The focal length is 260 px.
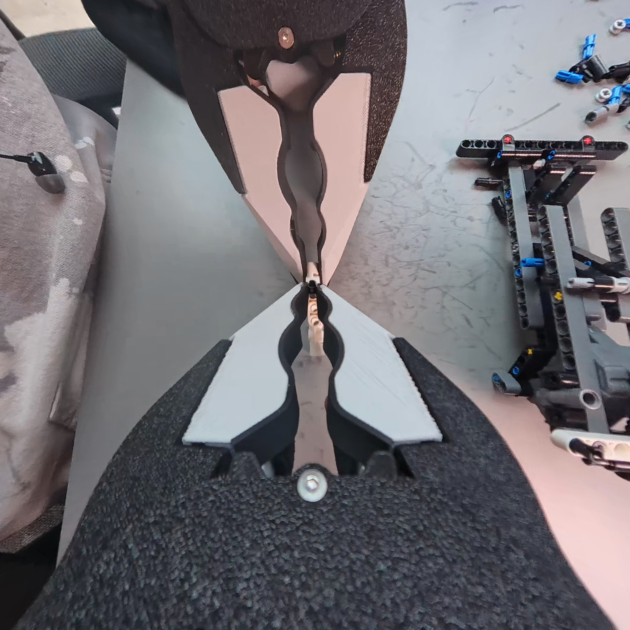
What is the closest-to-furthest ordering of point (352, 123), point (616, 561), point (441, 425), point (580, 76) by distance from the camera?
point (441, 425), point (352, 123), point (616, 561), point (580, 76)

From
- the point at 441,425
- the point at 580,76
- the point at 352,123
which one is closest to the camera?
the point at 441,425

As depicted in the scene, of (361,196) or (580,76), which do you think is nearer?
(361,196)

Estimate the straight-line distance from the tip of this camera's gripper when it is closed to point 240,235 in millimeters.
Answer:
79

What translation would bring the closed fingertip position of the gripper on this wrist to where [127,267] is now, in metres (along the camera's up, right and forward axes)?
(0.020, -0.136, 0.040)

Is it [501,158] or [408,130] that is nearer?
[501,158]

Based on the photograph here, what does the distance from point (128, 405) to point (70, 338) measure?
55mm

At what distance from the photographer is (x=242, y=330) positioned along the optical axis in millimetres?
100

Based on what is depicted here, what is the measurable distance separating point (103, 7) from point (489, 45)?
0.985 ft

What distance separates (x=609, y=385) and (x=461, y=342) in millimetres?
67

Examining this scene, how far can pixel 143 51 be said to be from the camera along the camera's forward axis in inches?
8.02

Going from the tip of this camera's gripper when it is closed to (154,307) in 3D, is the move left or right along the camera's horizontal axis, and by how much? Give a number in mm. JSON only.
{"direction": "left", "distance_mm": 113}

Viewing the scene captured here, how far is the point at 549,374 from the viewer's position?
0.122 m

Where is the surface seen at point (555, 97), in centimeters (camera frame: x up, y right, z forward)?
(15.7, 17.3, 19.0)

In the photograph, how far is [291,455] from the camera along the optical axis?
6.53 inches

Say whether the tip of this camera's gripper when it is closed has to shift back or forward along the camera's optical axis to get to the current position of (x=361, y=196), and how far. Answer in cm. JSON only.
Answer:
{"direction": "back", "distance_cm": 1.9}

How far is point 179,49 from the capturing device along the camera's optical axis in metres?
0.105

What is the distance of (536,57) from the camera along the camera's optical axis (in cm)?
19.6

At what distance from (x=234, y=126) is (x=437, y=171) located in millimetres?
143

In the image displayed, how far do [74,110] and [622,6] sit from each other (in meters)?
0.419

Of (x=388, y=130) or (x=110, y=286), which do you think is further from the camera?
(x=110, y=286)

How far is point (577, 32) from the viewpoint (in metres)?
0.197

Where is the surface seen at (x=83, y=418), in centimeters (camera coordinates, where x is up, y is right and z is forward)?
(-6.9, -15.5, 17.7)

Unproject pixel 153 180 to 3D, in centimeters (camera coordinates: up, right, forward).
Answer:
(10.3, -12.3, 20.1)

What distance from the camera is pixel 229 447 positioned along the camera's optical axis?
0.205ft

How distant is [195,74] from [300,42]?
0.045 meters

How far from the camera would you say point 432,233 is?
0.597ft
